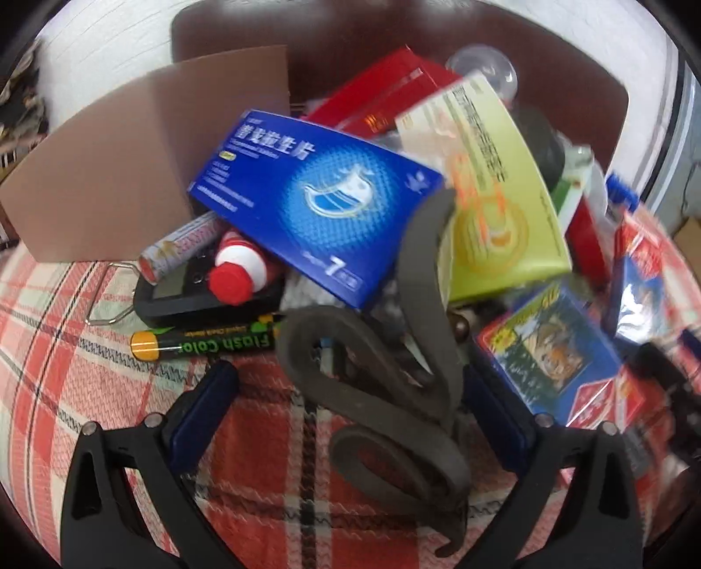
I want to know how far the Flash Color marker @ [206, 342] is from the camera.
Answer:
Approx. 100 mm.
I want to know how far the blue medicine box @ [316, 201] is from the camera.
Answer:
Approx. 88 mm.
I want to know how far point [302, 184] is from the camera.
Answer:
Approx. 91 mm.
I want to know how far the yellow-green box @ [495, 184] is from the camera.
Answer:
Approx. 94 mm.
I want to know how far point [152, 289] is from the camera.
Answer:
Approx. 109 mm.
